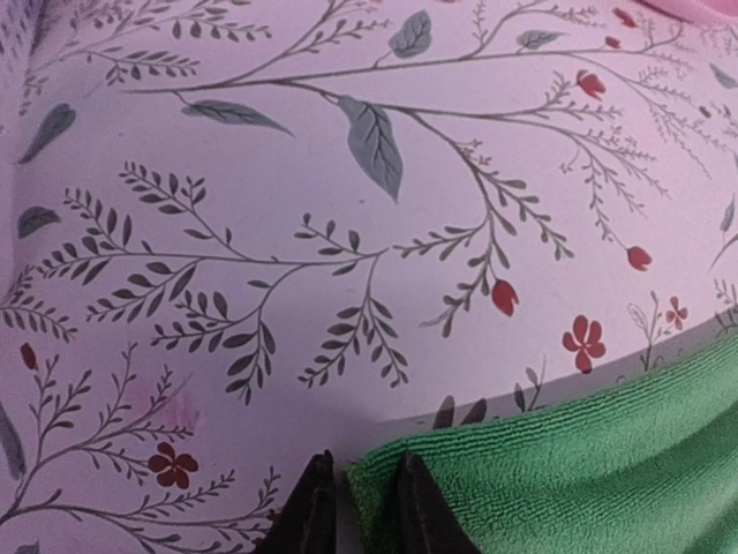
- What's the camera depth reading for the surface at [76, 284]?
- About 103 mm from the camera.
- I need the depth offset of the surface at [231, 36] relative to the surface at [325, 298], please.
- Roughly 21 mm farther from the camera.
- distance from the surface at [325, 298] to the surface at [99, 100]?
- That's roughly 119 mm.
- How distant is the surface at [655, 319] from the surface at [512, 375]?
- About 60 mm.
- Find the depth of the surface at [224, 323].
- Maybe 104 mm.
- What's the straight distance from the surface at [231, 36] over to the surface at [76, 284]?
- Close to 106 mm.
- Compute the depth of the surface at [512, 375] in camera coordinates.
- Somewhere near 104 mm.
